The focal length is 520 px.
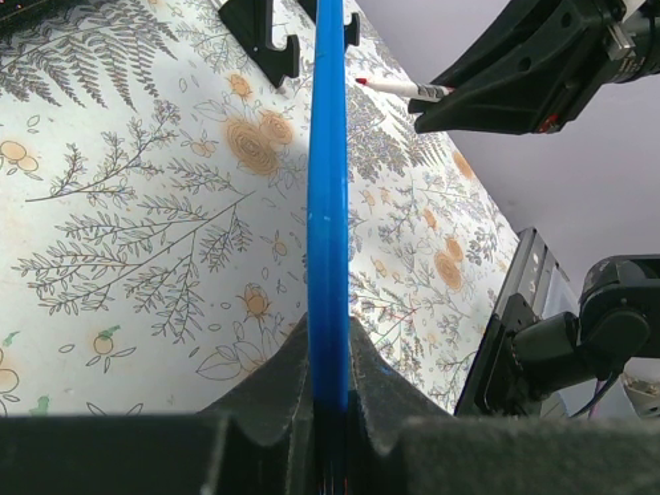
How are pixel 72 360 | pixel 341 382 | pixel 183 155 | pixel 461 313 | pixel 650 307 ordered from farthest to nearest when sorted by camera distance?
pixel 461 313
pixel 650 307
pixel 183 155
pixel 72 360
pixel 341 382

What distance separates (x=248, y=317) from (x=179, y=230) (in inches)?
2.27

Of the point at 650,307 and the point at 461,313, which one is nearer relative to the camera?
the point at 650,307

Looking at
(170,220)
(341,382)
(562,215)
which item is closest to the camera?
(341,382)

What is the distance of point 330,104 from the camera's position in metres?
0.087

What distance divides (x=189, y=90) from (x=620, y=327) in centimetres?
35.2

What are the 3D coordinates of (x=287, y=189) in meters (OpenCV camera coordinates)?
(-0.029, -0.040, 0.357)

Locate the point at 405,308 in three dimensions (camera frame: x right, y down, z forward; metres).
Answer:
(0.057, 0.046, 0.392)

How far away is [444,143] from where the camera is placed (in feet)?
2.081

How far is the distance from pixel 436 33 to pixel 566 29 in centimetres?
42.1

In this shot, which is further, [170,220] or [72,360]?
[170,220]

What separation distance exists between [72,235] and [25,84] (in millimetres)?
80

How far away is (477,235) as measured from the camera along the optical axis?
1.861ft

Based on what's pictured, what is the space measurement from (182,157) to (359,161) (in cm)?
19.1

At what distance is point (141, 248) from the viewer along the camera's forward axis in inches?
9.76

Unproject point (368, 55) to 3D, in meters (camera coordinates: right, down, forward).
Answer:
(0.044, -0.218, 0.594)

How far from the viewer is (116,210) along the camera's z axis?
0.814 ft

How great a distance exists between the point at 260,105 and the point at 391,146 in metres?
0.174

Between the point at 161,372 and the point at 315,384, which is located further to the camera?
the point at 161,372

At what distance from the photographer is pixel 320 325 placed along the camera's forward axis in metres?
0.084

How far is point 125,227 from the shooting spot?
0.247 m

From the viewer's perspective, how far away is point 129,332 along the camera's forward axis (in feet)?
0.730

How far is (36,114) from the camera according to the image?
0.242 m
